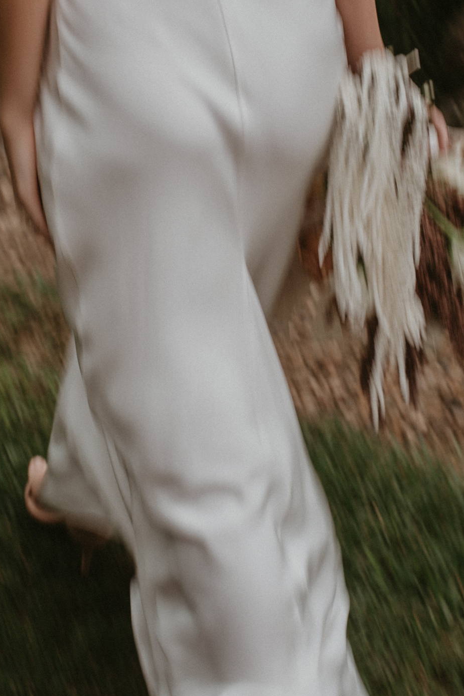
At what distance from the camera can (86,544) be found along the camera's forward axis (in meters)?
2.67

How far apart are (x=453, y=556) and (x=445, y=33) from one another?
1878mm

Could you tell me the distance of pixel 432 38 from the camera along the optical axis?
406 centimetres

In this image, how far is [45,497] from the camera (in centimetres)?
253

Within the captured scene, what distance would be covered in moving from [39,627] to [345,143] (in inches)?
47.2

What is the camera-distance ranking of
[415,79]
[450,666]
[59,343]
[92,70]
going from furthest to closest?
[415,79], [59,343], [450,666], [92,70]

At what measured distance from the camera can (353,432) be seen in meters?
3.15

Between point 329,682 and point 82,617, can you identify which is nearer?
point 329,682

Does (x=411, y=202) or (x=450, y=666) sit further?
(x=450, y=666)

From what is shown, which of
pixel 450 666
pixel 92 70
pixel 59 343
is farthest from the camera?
pixel 59 343

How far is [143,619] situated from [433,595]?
88 cm

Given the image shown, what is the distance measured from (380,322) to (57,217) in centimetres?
54

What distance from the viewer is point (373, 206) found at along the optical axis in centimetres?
198

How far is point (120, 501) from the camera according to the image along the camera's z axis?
2072mm

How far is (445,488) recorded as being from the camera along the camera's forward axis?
9.67ft

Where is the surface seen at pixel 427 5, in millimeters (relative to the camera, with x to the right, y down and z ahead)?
(628, -1098, 4022)

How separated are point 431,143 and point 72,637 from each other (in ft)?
4.00

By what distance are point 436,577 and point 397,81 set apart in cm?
116

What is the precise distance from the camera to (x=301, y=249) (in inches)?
84.7

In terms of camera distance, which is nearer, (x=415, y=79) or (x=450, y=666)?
(x=450, y=666)

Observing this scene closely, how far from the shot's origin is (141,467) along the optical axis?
6.18ft

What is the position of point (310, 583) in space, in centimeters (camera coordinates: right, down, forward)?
(12, 35, 200)

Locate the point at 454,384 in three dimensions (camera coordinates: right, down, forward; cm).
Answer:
(58, 9, 335)
